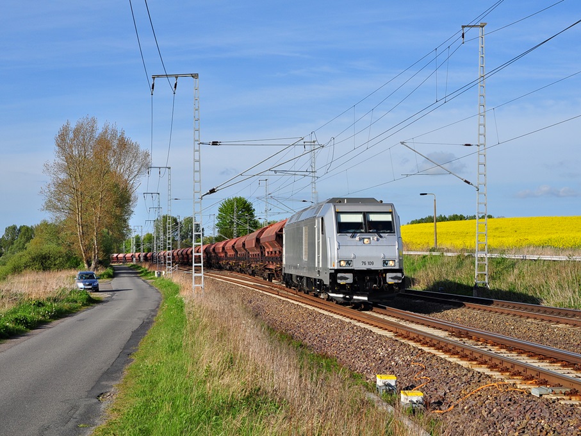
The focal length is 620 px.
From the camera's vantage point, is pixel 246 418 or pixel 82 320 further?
pixel 82 320

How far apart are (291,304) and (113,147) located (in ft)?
136

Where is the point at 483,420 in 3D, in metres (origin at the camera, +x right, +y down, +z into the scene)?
(2.33, 2.44, 7.48)

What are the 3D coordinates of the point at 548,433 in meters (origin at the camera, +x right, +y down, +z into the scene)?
(2.85, 2.39, 6.87)

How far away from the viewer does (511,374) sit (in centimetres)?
969

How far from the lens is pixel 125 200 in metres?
60.5

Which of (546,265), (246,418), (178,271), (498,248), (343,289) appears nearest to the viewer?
(246,418)

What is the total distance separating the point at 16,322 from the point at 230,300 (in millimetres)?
7082

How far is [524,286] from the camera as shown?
964 inches

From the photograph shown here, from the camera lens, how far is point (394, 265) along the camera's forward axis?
64.4ft

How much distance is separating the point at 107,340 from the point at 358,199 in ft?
30.8

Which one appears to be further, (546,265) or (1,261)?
(1,261)

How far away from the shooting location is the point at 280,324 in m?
17.6

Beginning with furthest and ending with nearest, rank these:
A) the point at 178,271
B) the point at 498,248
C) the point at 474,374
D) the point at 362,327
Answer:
the point at 178,271 > the point at 498,248 > the point at 362,327 > the point at 474,374

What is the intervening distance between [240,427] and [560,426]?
364 centimetres

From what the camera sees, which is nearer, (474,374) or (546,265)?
(474,374)

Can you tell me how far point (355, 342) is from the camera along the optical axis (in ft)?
44.4

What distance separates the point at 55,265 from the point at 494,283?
143 feet

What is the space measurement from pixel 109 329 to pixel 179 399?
37.0 ft

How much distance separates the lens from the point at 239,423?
6529mm

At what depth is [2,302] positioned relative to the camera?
23.7m

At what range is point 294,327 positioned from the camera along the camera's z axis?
55.5 ft

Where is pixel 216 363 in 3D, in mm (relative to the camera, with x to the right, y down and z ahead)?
(-1158, 2264, 9740)
